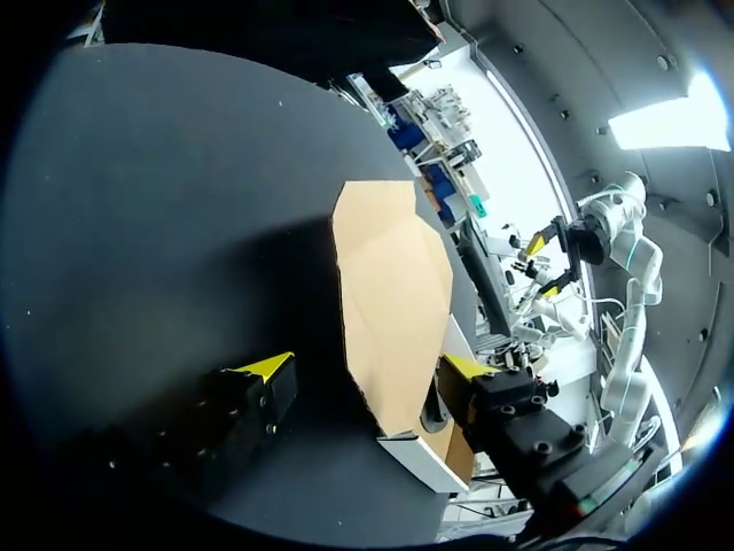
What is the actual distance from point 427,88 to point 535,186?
2861mm

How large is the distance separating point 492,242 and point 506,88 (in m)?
3.692

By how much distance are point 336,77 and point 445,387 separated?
154.7 cm

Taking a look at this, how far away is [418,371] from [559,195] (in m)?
5.077

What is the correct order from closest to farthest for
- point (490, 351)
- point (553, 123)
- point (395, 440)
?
point (395, 440) < point (490, 351) < point (553, 123)

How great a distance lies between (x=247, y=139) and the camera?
0.189 m

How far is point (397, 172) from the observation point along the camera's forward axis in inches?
21.72

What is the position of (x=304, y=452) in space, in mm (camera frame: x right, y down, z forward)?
(-41, 116, 117)

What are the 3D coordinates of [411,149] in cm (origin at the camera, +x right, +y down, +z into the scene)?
(79.0, -224.4, 409.5)

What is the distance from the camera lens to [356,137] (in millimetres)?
433

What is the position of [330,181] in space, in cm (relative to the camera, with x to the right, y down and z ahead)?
(-4.7, -10.8, 28.2)

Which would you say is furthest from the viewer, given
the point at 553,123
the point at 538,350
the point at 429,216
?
the point at 538,350

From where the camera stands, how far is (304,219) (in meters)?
0.215

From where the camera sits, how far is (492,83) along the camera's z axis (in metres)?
3.195

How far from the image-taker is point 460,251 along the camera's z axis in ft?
4.375

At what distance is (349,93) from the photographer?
1065 millimetres

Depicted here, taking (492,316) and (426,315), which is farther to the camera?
(492,316)

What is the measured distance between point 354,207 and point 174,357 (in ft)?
0.433

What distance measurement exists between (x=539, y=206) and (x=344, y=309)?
16.536ft

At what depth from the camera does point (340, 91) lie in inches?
40.98

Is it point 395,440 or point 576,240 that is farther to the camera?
point 576,240

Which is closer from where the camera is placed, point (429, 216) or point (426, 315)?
point (426, 315)

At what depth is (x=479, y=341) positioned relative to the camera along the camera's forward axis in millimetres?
1909
